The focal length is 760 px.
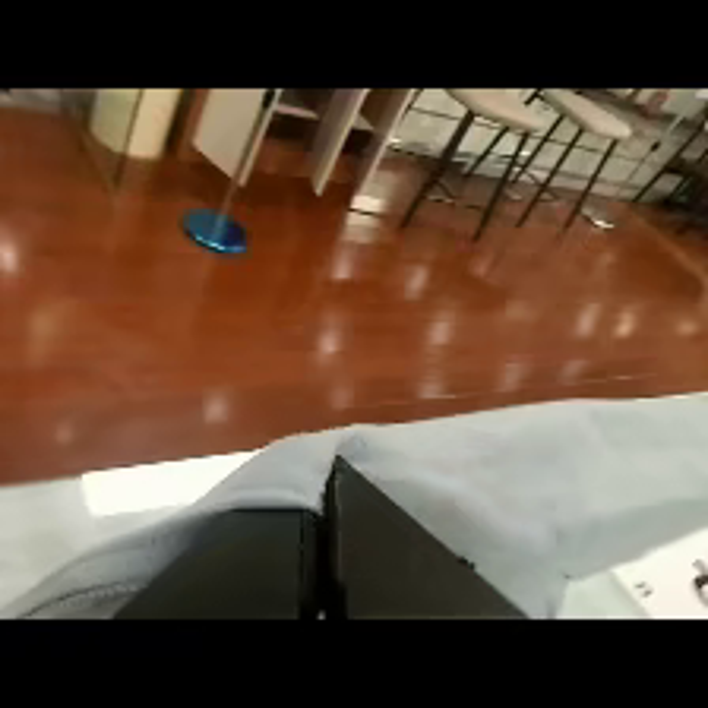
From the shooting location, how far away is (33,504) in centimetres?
76.4

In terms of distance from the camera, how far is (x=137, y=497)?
0.819 meters

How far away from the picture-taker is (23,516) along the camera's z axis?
749 mm

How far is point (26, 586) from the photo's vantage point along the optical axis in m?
0.698

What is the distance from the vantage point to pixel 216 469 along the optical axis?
2.930 ft

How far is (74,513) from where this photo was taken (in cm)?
77.4
